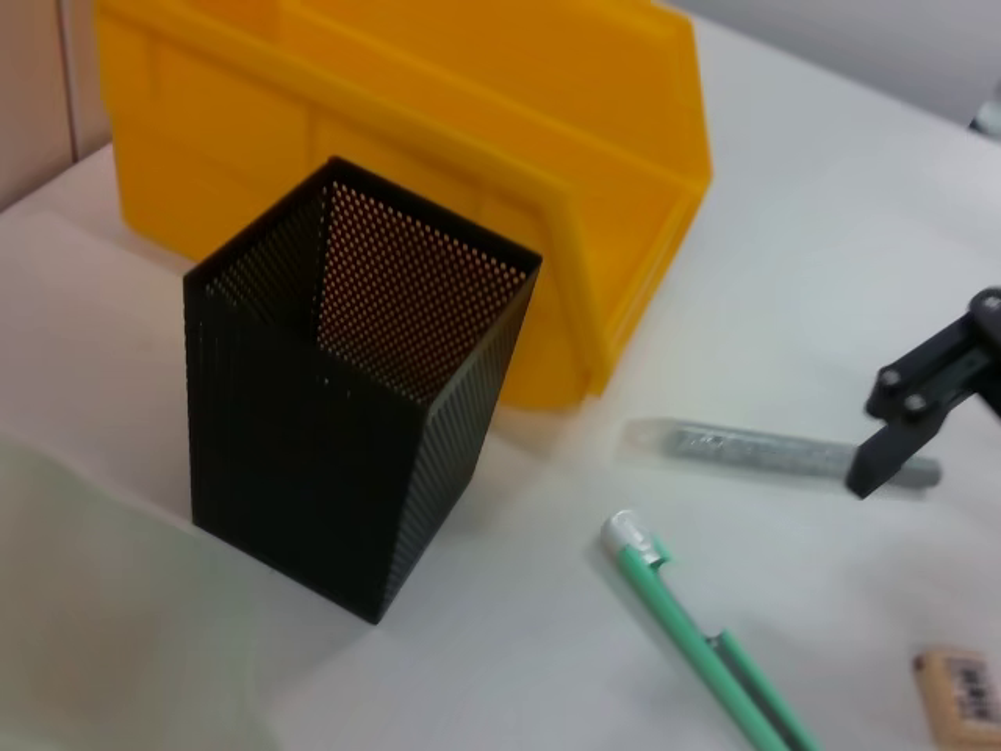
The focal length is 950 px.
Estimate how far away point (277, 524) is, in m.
0.292
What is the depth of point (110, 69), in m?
0.338
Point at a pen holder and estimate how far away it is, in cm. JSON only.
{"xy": [352, 327], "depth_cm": 32.8}
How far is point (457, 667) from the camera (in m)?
0.304
